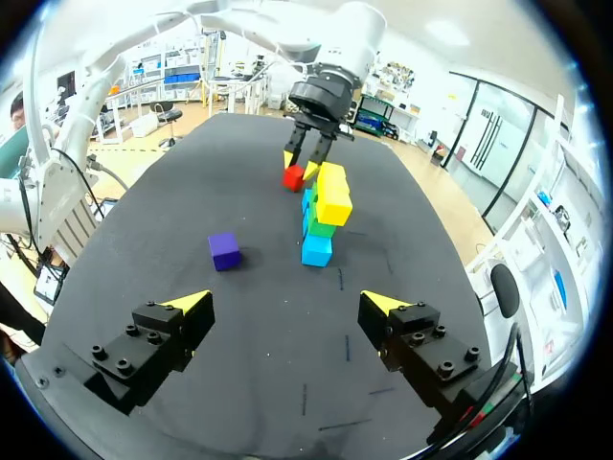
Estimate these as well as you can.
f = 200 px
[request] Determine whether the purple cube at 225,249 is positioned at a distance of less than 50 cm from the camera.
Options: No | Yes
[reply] Yes
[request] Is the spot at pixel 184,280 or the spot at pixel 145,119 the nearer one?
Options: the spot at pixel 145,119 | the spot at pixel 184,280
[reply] the spot at pixel 184,280
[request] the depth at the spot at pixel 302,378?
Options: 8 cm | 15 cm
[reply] 15 cm
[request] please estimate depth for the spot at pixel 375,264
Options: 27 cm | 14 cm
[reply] 27 cm
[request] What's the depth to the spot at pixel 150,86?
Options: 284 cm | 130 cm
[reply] 284 cm
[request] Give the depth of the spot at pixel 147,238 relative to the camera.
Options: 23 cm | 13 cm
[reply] 23 cm
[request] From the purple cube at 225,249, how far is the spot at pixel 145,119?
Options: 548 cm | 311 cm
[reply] 311 cm
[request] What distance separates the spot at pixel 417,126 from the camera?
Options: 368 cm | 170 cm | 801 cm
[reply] 368 cm
